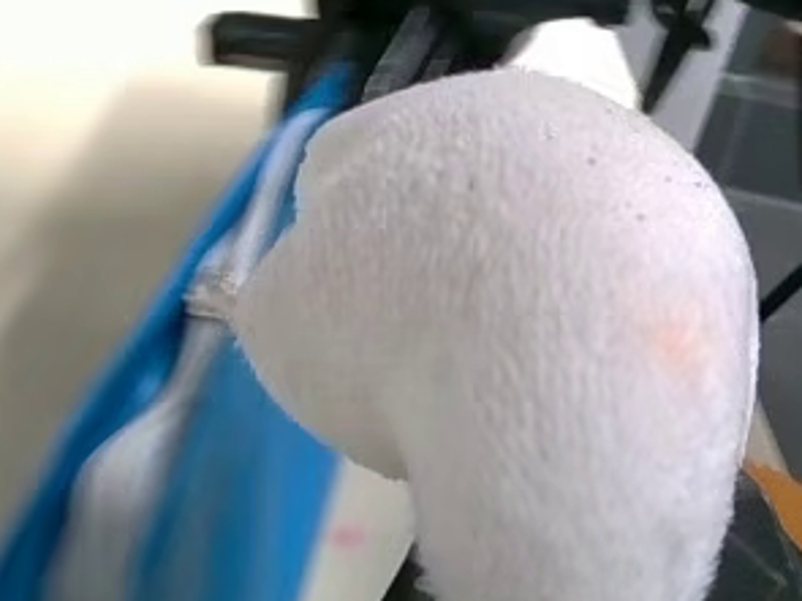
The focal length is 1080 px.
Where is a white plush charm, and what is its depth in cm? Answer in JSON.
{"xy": [501, 305], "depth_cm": 6.4}
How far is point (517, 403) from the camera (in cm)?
6.2
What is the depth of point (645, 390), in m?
0.061
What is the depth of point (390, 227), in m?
0.070
